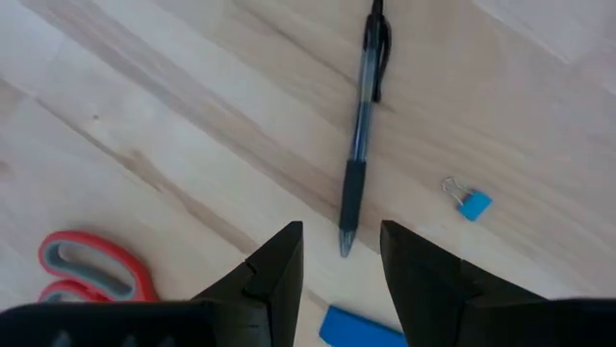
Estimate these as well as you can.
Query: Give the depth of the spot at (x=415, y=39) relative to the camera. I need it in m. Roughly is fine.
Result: 0.16 m.
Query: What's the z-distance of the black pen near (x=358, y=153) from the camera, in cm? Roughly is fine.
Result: 17 cm.
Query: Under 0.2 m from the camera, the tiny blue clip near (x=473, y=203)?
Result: Yes.
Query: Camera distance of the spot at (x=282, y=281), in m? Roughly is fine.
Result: 0.07 m.
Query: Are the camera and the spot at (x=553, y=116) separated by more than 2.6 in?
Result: Yes.
